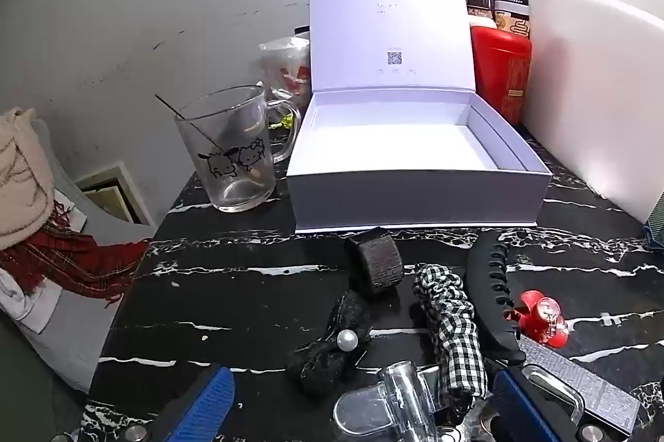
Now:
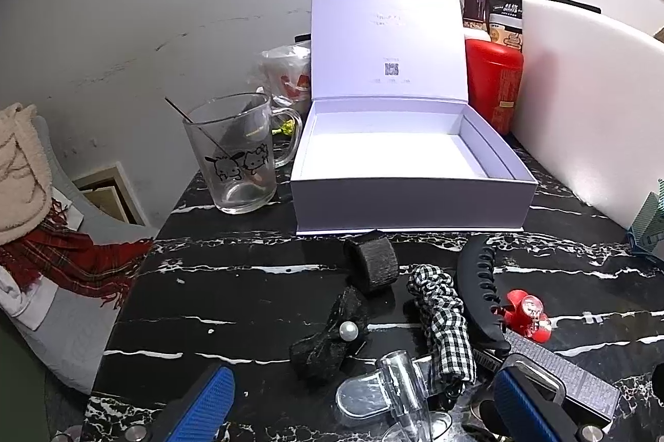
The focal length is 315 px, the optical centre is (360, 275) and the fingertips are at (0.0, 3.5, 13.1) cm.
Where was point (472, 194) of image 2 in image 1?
[481, 187]
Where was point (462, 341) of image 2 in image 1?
[472, 352]
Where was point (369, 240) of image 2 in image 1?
[371, 239]
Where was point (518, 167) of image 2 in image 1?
[530, 158]
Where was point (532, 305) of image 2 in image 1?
[548, 308]
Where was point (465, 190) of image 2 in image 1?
[474, 182]
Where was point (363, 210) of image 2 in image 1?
[366, 205]
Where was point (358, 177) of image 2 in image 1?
[359, 170]
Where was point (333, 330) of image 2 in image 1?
[331, 338]
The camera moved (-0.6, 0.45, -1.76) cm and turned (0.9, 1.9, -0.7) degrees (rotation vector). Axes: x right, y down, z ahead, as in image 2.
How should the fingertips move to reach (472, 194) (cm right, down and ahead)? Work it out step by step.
Match in image 1: (481, 187)
Lens distortion: small
Without the rotation = (481, 187) rotated by (-0.9, -1.9, 0.7) degrees = (470, 195)
Disparity in x = 470 − 472 = -2 px, too small to triangulate
Depth ≈ 25.9 cm
Right of the camera ≈ 9.8 cm
Down from the camera ≈ -7.1 cm
From the fingertips = (right, down, depth) − fingertips = (9.8, -7.1, 25.9) − (0.0, 3.5, 13.1) = (9.8, -10.6, 12.8) cm
Between the fingers? no
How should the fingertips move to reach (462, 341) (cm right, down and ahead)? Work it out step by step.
Match in image 1: (472, 352)
Lens distortion: small
Without the rotation = (472, 352) rotated by (-0.9, -1.9, 0.7) degrees = (460, 358)
Disparity in y = 358 − 341 = 17 px
Pixels from centre = 358 − 275 = 83 px
Depth = (focal length × move down − pixels from centre × move ahead) / disparity = (315 × 0.45 − 83 × (-1.76)) / 17 = (141.75 − (-146.08)) / 17 = 287.83 / 17 = 16.9 cm
Right of the camera ≈ 5.7 cm
Down from the camera ≈ 3.8 cm
From the fingertips = (right, down, depth) − fingertips = (5.7, 3.8, 16.9) − (0.0, 3.5, 13.1) = (5.7, 0.3, 3.8) cm
Between the fingers? no
